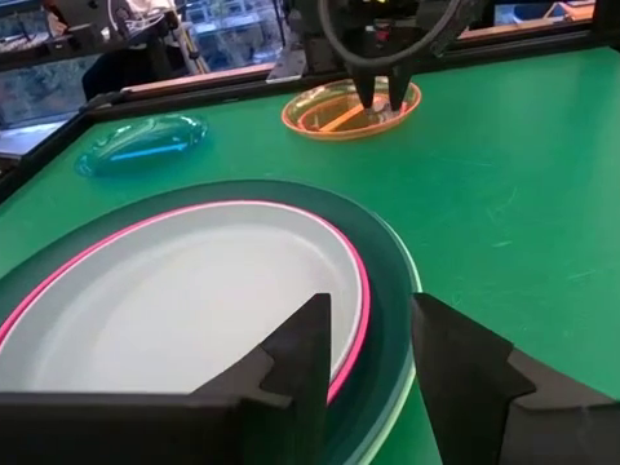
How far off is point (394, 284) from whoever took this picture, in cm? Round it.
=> I'd say 22 cm.
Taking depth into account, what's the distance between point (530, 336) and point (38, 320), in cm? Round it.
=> 27 cm or so.
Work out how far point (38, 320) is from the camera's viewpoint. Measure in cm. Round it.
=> 24 cm.
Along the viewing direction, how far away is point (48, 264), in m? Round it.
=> It's about 0.27 m away.
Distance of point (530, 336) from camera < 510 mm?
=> yes
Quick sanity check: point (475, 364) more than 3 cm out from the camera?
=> yes
